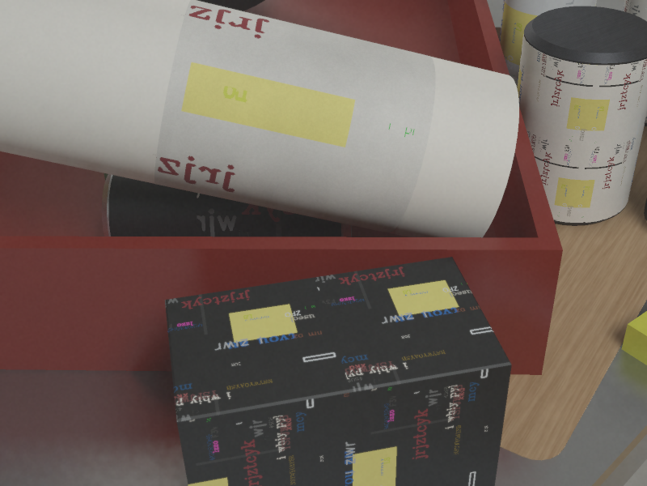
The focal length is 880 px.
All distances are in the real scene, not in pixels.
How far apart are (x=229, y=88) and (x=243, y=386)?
131 mm

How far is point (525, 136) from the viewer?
0.459 metres

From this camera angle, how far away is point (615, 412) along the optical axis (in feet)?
1.322

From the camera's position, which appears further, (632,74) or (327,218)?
(632,74)

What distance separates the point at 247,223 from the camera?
46.5cm

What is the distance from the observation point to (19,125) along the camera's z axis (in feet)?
1.240

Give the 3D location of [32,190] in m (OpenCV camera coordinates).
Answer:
(-0.187, -0.034, 0.563)

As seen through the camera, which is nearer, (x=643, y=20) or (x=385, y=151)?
(x=385, y=151)

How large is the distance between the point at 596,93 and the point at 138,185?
0.249 metres

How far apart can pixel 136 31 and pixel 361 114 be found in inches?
4.04

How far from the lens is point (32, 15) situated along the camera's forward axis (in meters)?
0.366

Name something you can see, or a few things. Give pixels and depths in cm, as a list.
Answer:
- can (585, 107): 47.2 cm
- box (340, 381): 32.2 cm

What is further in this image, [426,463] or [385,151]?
[385,151]

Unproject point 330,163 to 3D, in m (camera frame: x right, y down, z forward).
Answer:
(0.003, -0.035, 0.386)

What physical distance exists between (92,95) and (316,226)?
14.3cm

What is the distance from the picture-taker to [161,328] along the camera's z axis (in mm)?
415

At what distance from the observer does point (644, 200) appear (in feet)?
1.779

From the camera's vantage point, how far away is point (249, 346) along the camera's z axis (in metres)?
0.338
